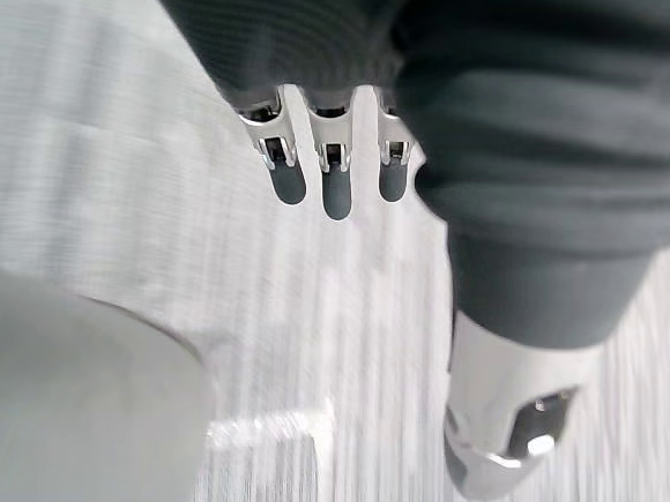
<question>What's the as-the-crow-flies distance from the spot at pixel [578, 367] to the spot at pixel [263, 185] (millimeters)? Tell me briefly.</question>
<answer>Around 551 mm.</answer>
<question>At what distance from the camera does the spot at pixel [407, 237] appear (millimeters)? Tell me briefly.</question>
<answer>Looks like 709 mm.</answer>
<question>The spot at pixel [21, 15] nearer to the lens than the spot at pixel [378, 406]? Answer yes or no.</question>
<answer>Yes.</answer>
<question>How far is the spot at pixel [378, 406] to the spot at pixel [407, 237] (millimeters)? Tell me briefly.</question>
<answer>~335 mm</answer>
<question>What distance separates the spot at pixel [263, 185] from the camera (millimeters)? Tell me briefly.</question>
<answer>Maybe 578 mm.</answer>
